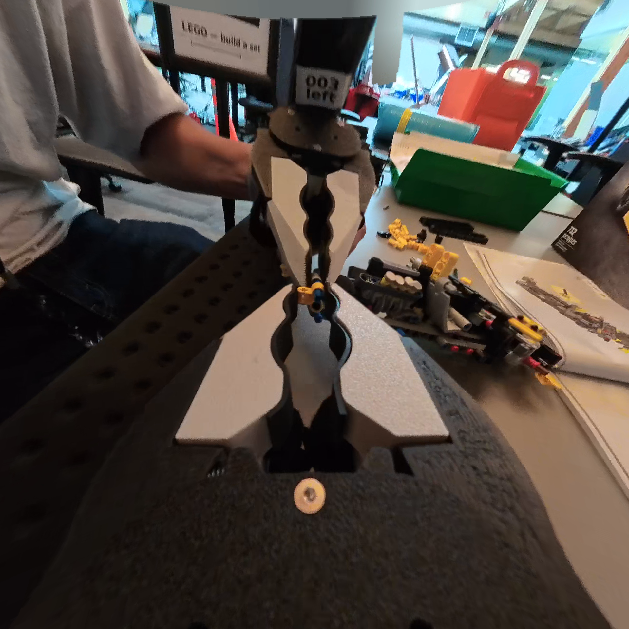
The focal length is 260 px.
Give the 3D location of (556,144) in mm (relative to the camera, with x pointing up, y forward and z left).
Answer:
(806, 1255, -1149)

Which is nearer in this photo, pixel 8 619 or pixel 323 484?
pixel 323 484

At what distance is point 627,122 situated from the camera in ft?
10.992

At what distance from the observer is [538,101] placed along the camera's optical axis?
109.8 cm

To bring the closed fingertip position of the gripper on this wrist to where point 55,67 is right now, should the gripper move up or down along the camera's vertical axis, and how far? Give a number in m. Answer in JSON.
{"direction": "up", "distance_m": 0.222}

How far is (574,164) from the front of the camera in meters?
2.429

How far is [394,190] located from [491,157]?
252 mm

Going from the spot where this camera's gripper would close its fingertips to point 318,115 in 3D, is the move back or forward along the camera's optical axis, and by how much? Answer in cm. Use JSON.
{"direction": "forward", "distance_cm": 5.8}

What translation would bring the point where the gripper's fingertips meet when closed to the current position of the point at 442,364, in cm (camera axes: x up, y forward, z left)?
(-6.1, 9.0, -11.8)

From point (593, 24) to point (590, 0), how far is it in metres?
0.328

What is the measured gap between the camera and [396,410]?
70mm

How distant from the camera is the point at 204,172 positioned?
33.3 cm

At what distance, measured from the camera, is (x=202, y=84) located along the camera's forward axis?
123.85 inches

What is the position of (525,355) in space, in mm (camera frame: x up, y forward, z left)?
(-31, 199, -159)

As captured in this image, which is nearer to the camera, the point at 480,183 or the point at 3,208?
the point at 3,208

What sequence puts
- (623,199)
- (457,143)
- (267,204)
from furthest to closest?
(457,143)
(623,199)
(267,204)

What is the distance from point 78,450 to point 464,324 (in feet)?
0.791

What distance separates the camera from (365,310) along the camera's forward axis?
0.110 meters

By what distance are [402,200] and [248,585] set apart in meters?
0.601

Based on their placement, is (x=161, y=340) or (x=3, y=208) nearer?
(x=161, y=340)

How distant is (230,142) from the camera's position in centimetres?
32.3

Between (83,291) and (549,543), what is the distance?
44.0 centimetres

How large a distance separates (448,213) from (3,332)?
0.696m

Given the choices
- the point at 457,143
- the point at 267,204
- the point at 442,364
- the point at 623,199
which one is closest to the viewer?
the point at 267,204

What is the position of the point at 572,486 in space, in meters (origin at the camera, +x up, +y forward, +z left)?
(-0.117, 0.179, -0.175)

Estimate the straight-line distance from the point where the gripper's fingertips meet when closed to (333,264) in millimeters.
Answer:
22

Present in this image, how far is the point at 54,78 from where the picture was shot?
25.9cm
